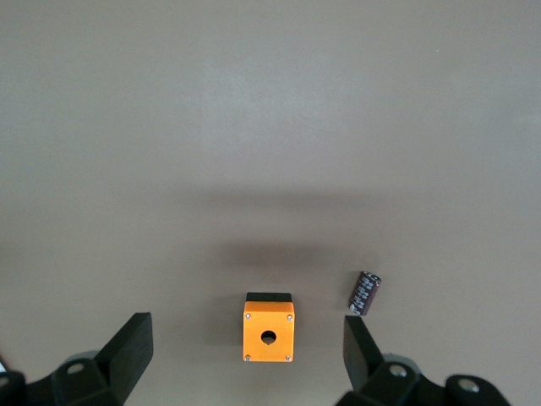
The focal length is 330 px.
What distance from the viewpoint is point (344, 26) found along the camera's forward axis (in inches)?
17.56

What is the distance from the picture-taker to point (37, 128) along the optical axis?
0.47 metres

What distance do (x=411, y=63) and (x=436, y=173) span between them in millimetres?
164

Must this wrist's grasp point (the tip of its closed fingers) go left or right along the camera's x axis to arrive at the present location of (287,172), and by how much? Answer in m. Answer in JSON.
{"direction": "right", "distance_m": 0.033}

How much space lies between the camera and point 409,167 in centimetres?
48.3

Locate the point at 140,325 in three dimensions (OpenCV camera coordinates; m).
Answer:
(-0.055, 0.051, 0.136)

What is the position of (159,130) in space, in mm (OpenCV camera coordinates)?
(-163, -106, 468)

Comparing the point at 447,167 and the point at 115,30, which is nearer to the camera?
the point at 115,30

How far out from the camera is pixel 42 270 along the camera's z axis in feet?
1.66

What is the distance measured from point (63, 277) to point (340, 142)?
0.47 metres

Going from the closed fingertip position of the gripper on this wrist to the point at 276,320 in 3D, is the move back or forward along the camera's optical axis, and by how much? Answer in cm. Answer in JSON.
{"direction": "forward", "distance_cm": 29.5}

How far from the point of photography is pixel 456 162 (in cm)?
48.3

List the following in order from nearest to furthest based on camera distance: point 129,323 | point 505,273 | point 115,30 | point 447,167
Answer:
point 129,323 < point 115,30 < point 447,167 < point 505,273

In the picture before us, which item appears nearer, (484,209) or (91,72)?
(91,72)

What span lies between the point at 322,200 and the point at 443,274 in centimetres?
23.0

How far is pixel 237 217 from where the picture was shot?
49.4 centimetres

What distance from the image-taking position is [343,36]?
44.8 centimetres

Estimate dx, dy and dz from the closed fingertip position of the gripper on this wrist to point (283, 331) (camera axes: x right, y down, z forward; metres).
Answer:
(0.026, 0.121, 0.299)

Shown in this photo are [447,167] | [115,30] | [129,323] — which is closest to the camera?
[129,323]

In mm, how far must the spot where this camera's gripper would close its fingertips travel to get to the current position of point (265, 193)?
333

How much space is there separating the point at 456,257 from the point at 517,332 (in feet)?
0.58

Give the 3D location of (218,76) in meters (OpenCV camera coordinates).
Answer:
(-0.076, -0.179, 0.456)

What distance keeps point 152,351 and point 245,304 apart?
13.04 inches

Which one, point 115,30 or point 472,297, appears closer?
point 115,30

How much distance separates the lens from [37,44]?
0.45 m

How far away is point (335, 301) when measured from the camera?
1.712ft

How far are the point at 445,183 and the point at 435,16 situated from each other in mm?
233
